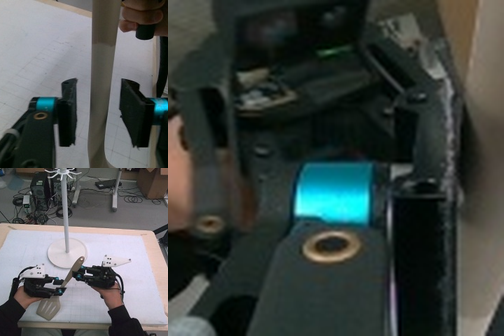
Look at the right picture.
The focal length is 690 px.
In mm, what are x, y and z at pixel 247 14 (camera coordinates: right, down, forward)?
(-24, -44, 197)

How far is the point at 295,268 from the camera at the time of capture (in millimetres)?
66

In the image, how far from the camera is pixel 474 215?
0.11m

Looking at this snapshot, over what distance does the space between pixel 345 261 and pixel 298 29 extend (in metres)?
0.15

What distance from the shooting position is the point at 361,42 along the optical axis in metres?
0.23

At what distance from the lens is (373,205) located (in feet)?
0.26

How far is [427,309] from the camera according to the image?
0.08 m

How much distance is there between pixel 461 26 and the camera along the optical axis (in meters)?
1.81

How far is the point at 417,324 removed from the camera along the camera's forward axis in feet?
0.28

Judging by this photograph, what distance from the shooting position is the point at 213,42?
223 millimetres

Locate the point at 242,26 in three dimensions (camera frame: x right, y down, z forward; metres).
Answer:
(-0.026, -0.041, 0.201)

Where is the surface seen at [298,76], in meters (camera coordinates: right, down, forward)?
(-0.011, -0.029, 0.218)

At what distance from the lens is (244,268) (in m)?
0.08
